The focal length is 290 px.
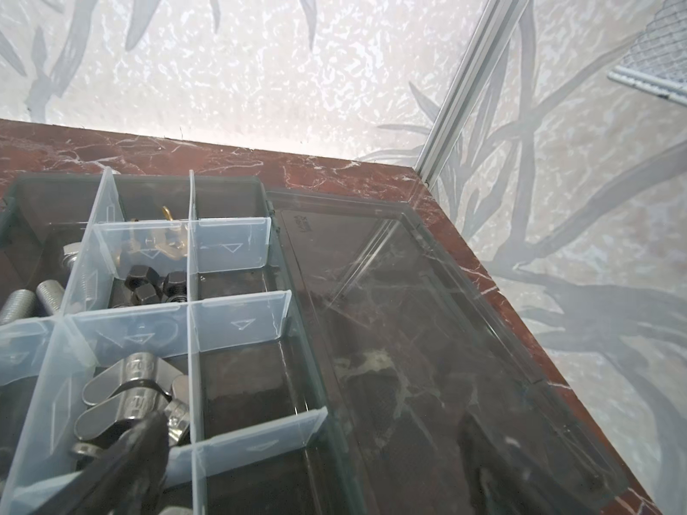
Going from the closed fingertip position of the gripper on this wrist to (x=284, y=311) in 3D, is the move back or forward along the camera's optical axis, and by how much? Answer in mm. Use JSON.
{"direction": "forward", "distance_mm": 108}

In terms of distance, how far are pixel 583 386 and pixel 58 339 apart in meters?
0.44

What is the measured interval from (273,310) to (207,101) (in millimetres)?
359

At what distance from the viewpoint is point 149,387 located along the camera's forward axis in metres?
0.17

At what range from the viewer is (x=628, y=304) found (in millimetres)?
296

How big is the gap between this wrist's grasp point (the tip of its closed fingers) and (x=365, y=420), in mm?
128

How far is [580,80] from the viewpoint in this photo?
0.34m

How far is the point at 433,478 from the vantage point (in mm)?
195

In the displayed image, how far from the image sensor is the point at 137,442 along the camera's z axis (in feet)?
0.24

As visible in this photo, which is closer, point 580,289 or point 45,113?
point 580,289

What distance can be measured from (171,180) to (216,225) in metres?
0.08

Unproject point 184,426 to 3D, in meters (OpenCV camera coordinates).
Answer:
(-0.088, 0.086, 0.149)

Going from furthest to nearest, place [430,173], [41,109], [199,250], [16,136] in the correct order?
[430,173] > [41,109] > [16,136] > [199,250]

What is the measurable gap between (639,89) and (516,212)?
14.5cm

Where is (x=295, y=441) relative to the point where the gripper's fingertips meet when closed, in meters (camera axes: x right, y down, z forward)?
(-0.018, 0.047, 0.068)

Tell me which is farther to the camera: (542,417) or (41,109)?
(41,109)

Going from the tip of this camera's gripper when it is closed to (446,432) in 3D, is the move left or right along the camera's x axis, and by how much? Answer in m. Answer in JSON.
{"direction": "right", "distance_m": 0.083}

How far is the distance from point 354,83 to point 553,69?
24.5cm

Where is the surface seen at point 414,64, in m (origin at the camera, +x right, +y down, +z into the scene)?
(0.104, -0.270, 0.449)

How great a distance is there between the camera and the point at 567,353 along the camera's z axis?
0.34m

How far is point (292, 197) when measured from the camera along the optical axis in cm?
34.8

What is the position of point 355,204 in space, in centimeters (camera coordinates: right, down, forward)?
(1.3, -6.4, 38.2)

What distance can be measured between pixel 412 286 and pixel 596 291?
181mm

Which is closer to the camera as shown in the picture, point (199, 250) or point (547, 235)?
point (199, 250)

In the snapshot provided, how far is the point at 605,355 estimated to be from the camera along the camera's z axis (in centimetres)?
30.9

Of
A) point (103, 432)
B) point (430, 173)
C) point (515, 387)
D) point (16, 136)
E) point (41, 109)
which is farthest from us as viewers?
point (430, 173)

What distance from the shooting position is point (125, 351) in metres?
0.17
